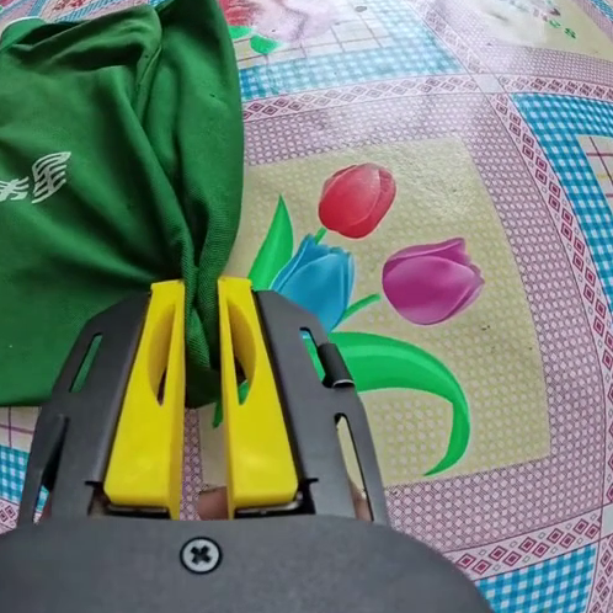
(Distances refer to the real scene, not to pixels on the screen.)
- Distance of the spot at (476,315) relative to the spot at (389,182)?
- 8.7cm
- Is the spot at (436,495) nearer the camera than the spot at (464,255) is?
- yes
- Tell me how far into the scene the spot at (11,321) sits, measured from the camera.
- 17.5cm
- How far away from the viewer does the spot at (389,182) sit?
- 19.3cm
